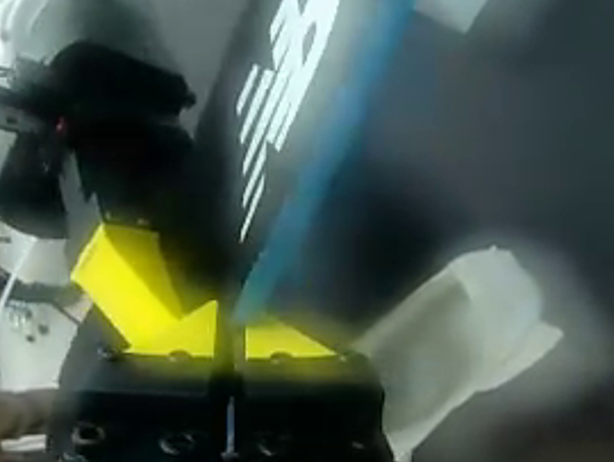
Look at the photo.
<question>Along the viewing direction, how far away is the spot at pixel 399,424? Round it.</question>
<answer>31 cm</answer>
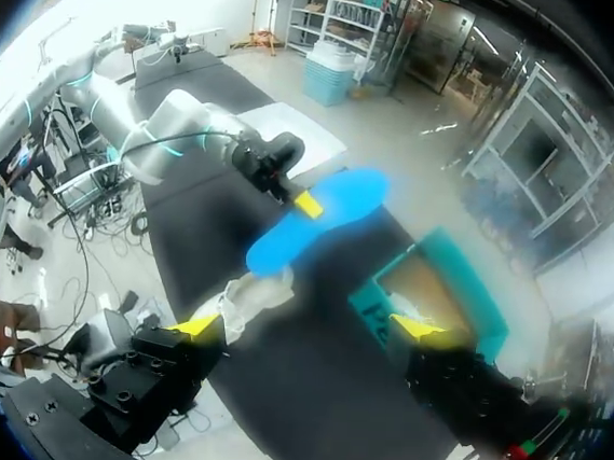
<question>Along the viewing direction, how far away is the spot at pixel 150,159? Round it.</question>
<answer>32 cm</answer>
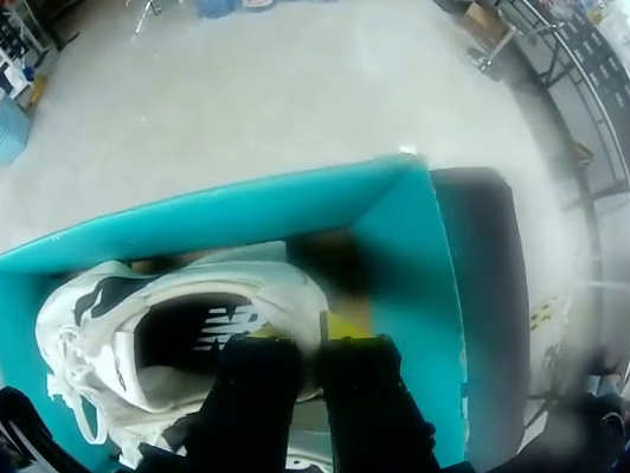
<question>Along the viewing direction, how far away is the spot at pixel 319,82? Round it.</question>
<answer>114 cm</answer>
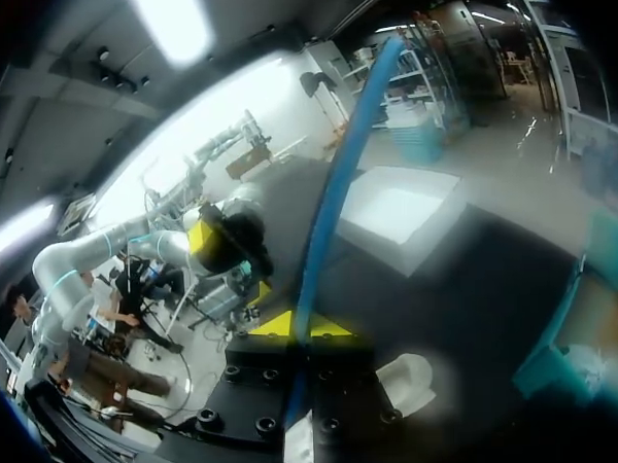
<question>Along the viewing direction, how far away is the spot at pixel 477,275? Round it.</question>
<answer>34 cm</answer>
